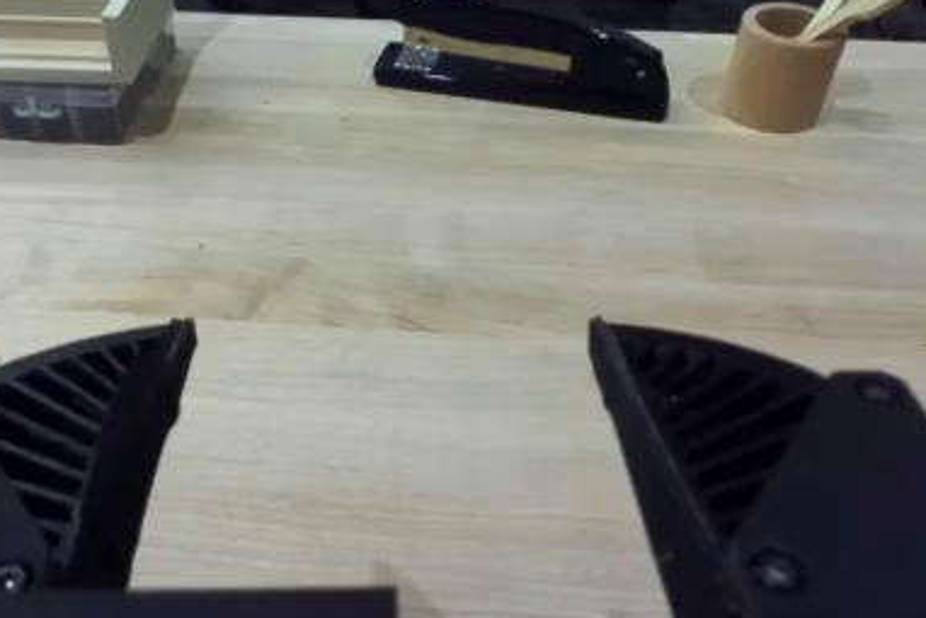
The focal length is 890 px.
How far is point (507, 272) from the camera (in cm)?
43.6
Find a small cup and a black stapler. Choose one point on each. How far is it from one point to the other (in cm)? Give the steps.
Small cup: pixel (779, 73), depth ≈ 51.2 cm
Black stapler: pixel (488, 49), depth ≈ 54.9 cm
Difference in the image plane ≈ 16.5 cm
Depth difference = 54.9 - 51.2 = 3.7 cm
Straight-line distance = √(difference in the image plane² + depth difference²) = √(16.5² + 3.7²) = 16.9 cm
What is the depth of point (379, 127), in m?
0.535
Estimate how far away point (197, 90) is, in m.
0.567
